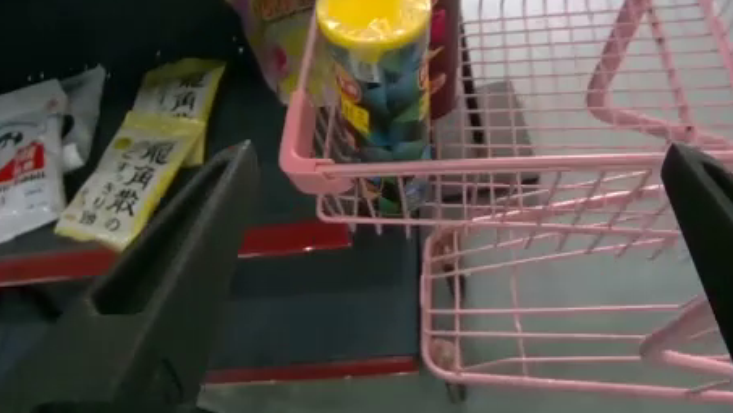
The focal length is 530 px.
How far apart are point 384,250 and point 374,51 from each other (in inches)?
28.46

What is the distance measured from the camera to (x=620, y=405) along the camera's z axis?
2.983 feet

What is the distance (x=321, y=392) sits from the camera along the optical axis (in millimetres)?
1030

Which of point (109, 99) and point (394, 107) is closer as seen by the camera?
point (394, 107)

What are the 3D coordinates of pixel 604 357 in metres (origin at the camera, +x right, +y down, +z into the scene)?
(0.430, 0.273, 0.932)

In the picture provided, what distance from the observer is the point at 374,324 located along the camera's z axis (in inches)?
37.08

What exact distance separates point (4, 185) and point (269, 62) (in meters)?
0.381

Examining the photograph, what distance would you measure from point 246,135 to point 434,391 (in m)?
0.581

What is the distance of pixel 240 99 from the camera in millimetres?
742

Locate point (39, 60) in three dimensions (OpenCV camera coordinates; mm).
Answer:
(-481, -217, 820)

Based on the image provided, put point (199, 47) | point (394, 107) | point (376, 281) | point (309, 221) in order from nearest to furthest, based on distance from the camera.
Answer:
point (394, 107)
point (309, 221)
point (199, 47)
point (376, 281)

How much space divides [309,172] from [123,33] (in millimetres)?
549

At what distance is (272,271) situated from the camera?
3.438ft

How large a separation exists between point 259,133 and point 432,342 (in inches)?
18.35

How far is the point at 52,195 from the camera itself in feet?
2.351

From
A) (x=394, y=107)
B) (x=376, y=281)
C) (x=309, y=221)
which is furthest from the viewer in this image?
(x=376, y=281)

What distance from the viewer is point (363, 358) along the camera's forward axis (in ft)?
3.029

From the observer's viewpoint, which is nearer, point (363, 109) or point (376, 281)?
point (363, 109)

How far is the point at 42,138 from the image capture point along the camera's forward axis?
73.7cm

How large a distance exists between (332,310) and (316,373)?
11.1 cm

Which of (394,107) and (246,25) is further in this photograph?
(246,25)

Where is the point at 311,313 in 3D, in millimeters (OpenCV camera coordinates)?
(-96, 193, 985)

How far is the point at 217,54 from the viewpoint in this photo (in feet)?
2.578
